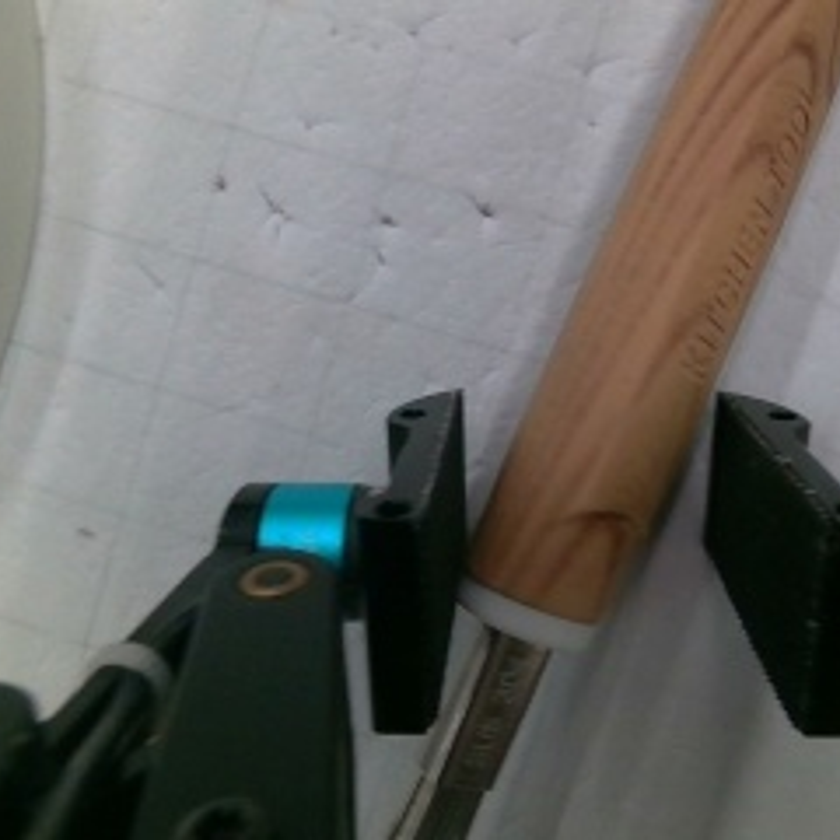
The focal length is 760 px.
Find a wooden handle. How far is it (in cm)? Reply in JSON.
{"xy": [617, 404], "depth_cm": 9.0}
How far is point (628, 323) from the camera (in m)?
0.090
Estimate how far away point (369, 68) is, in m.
0.109
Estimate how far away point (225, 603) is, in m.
0.063
